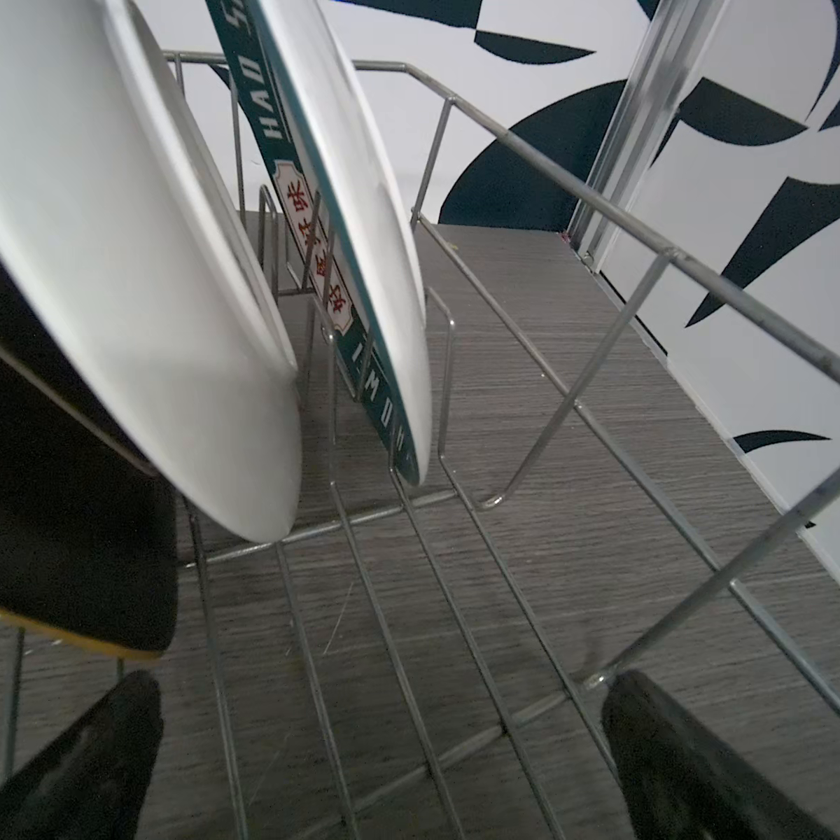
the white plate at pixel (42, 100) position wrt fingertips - Left by 51 millimeters, up by 97 millimeters and forward by 23 millimeters
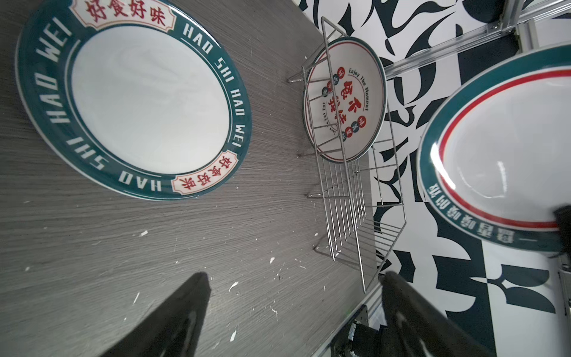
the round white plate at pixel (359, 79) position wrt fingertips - Right by 116 millimeters, up by 65 millimeters and forward by 299 millimeters
